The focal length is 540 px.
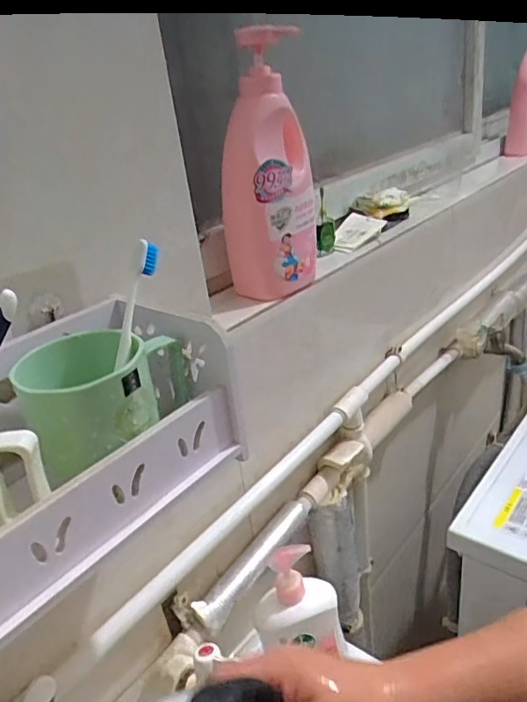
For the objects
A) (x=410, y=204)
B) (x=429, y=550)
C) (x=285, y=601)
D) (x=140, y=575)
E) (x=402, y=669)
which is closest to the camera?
(x=402, y=669)

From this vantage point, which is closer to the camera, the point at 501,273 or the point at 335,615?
the point at 335,615

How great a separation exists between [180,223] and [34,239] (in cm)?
14.7

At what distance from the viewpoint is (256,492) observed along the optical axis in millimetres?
627

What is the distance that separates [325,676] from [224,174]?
49.7 cm

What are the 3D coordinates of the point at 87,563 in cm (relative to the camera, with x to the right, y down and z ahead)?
(-10.6, 12.8, 32.8)

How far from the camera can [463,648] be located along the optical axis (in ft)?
1.16

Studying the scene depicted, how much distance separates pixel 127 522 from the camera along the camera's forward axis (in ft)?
1.14

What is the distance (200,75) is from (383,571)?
3.018ft

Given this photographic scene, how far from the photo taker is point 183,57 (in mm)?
649

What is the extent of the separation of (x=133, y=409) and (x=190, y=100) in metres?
0.48

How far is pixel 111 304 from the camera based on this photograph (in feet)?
1.43

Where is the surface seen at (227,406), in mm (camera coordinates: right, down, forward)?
(-27, 41, 397)

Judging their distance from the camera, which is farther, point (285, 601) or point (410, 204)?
point (410, 204)

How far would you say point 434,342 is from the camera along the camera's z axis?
3.415ft

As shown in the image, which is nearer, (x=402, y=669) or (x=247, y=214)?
(x=402, y=669)

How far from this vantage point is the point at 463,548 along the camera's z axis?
2.341 feet

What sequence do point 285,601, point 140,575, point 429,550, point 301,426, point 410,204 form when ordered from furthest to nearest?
point 429,550 → point 410,204 → point 301,426 → point 285,601 → point 140,575

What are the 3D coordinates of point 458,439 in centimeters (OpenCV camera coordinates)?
(49.7, 22.5, 138.5)

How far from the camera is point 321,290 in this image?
80.9cm

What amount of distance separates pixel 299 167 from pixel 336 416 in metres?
0.32

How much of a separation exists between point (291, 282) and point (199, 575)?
363 millimetres

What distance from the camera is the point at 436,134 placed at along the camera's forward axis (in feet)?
3.90
